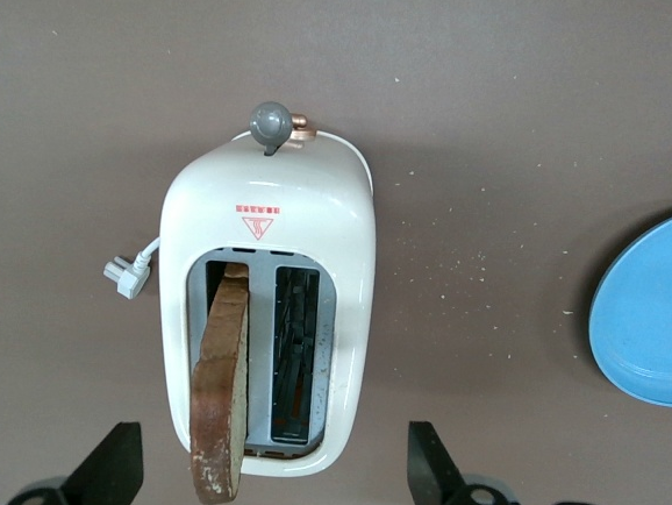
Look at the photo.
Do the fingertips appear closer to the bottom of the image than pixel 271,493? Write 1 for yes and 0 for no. 0.
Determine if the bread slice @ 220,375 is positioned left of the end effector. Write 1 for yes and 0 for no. 1
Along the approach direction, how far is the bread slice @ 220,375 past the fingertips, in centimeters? 5.4 cm.
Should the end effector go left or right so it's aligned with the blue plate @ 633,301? Right.
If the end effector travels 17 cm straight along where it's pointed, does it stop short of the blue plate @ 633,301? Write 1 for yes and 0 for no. 1
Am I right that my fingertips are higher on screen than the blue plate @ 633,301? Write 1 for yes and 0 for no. 0.
